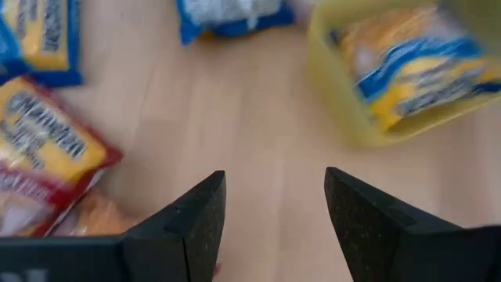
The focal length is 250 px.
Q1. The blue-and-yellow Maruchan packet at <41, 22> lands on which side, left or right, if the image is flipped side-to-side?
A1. right

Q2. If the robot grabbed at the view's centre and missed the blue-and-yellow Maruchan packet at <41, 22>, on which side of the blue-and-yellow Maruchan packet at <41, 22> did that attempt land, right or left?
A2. right

